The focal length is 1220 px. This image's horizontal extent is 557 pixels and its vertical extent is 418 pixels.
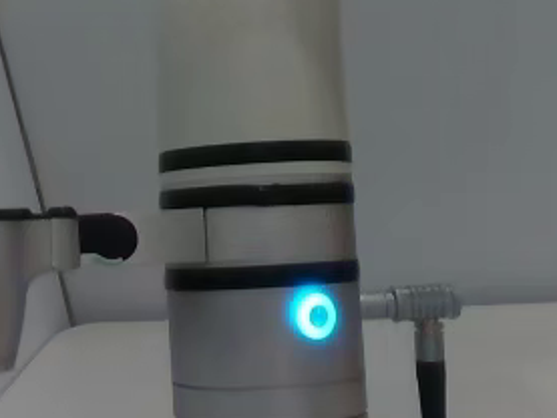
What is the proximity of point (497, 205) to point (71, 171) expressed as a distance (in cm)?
28.6

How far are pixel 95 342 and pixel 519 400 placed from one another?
0.304 metres

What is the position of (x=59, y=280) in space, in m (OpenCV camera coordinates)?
(-0.159, 0.052, 0.883)

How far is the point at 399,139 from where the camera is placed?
2.583ft

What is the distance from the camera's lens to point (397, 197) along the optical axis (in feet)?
2.638

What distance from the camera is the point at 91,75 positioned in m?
0.808

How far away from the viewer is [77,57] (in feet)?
2.639

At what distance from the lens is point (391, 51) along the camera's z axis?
764 mm

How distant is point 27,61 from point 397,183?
0.259m

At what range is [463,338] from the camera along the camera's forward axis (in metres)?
0.772

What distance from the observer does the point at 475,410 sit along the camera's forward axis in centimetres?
69.2

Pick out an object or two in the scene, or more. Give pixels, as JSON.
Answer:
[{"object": "blue ring light", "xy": [320, 314]}, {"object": "arm segment", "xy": [256, 264]}]

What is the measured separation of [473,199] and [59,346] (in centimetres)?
30.3

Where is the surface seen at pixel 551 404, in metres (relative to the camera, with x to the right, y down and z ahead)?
(0.145, 0.104, 0.686)

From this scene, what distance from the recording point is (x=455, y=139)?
780 mm
